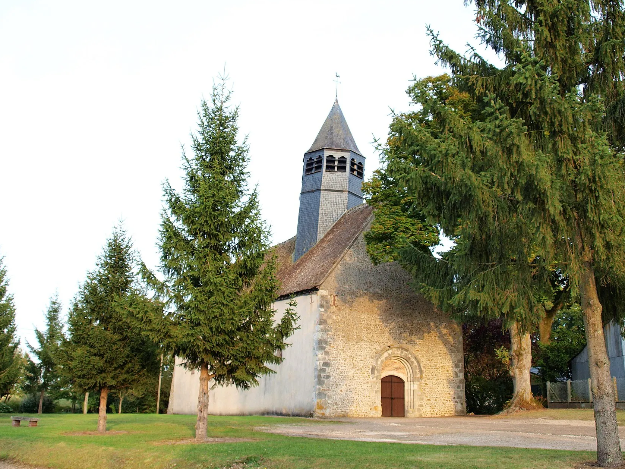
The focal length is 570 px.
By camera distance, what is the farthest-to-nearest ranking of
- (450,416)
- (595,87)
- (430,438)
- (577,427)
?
1. (450,416)
2. (577,427)
3. (430,438)
4. (595,87)

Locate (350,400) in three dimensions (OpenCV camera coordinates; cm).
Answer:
(149, 651, 2237)

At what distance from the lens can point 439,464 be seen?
25.2 ft

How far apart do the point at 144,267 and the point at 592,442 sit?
32.4ft

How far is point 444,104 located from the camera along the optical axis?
341 inches

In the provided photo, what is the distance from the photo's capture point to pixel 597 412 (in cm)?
755

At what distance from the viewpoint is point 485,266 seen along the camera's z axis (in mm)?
9615

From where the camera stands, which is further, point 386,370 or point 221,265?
point 386,370

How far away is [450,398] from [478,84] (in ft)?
62.5

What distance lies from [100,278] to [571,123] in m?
12.7

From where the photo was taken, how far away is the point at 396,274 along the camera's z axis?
24580mm

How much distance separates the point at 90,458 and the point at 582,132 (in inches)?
379

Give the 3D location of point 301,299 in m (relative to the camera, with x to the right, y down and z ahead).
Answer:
(-0.45, 2.69, 23.69)

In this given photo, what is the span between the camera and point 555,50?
8524 mm

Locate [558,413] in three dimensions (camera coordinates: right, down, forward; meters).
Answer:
(8.28, 6.03, 18.95)

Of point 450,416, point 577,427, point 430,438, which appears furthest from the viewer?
point 450,416

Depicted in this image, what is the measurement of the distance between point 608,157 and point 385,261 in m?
15.7

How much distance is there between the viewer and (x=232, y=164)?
13.6m

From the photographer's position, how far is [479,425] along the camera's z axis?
16.2 m

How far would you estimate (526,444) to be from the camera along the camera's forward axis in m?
10.7

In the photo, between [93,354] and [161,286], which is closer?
[161,286]

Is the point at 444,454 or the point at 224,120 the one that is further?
the point at 224,120

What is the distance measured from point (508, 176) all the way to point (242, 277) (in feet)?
23.3
